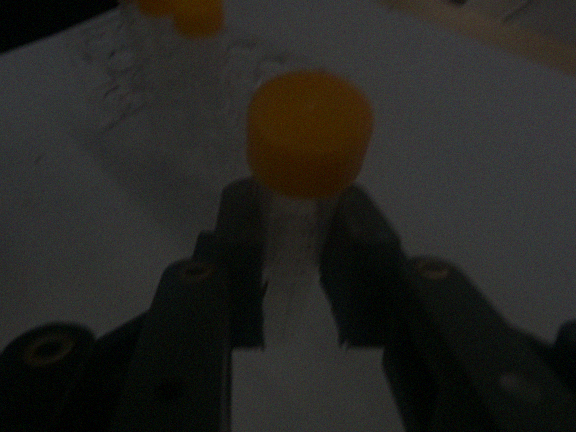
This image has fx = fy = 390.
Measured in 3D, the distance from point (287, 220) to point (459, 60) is 346 mm.
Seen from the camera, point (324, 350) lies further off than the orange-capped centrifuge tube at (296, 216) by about 111 mm.
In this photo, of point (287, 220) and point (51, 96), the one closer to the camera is point (287, 220).
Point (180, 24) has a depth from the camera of 153 mm.
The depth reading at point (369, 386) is 185 mm.
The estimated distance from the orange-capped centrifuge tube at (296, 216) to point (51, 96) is 310 mm.
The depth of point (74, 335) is 59 mm.
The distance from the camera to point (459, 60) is 359 mm.
